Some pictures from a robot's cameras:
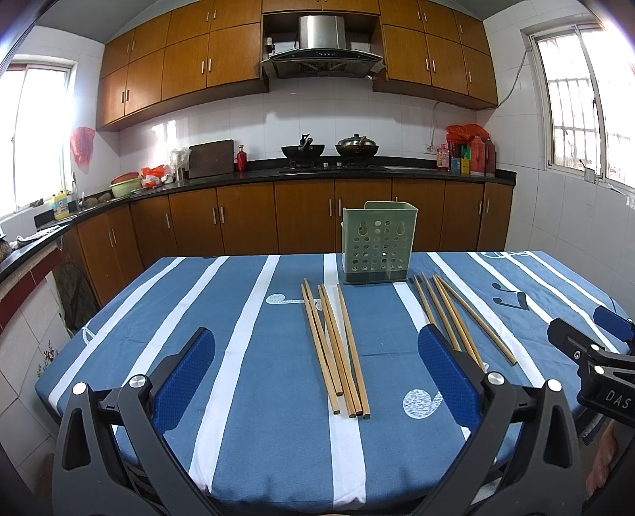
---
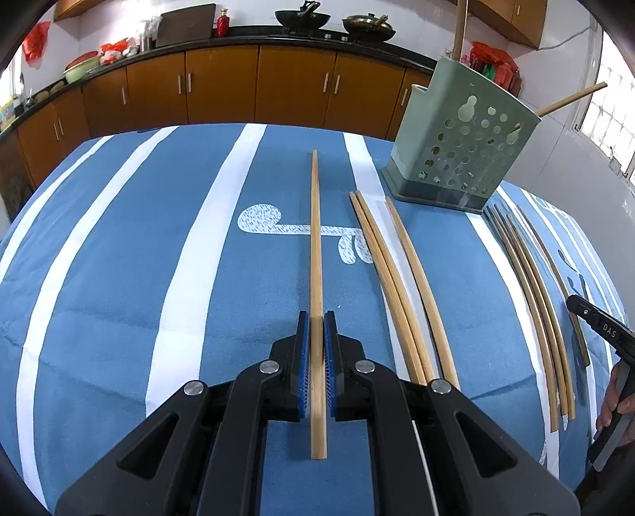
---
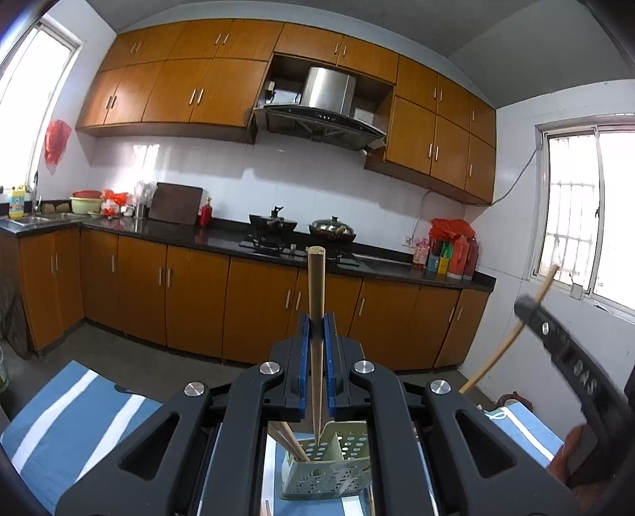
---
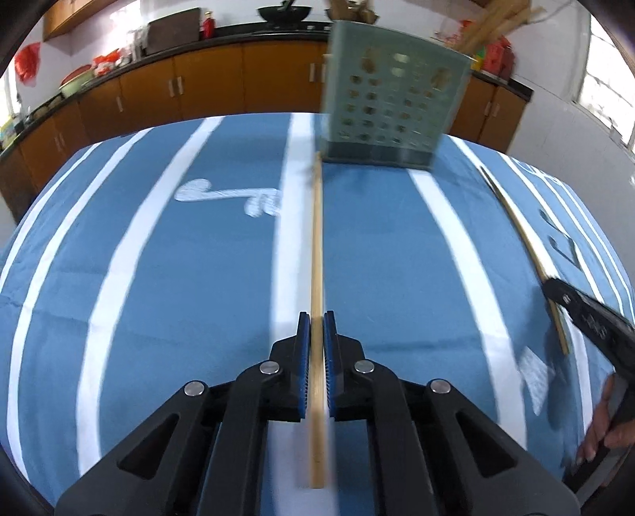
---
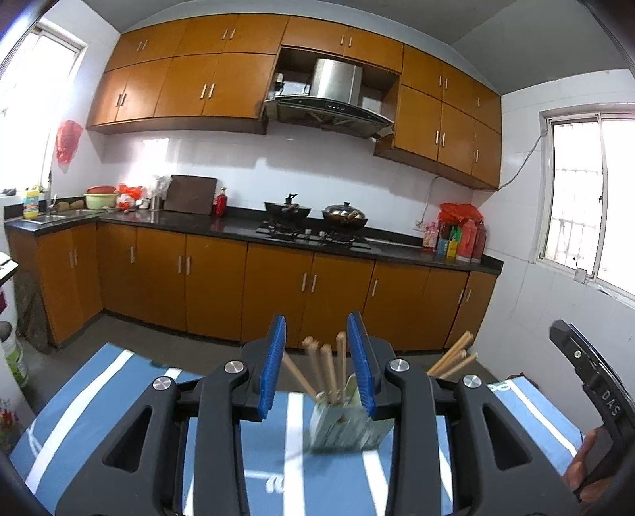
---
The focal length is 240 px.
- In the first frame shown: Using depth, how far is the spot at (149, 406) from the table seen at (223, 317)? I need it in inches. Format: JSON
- {"value_in": 12.7}
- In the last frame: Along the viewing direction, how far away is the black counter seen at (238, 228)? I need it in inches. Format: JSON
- {"value_in": 56.7}
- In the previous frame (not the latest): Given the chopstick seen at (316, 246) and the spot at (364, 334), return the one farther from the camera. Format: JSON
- {"value": "chopstick seen at (316, 246)"}
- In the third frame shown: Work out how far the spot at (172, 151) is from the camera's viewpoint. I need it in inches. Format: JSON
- {"value_in": 62.1}
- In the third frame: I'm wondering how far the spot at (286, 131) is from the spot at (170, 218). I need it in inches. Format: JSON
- {"value_in": 42.2}
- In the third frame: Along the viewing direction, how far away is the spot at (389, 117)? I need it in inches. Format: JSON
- {"value_in": 57.3}
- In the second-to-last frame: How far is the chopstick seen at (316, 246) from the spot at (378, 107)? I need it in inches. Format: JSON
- {"value_in": 5.6}
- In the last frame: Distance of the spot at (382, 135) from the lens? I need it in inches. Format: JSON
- {"value_in": 64.5}
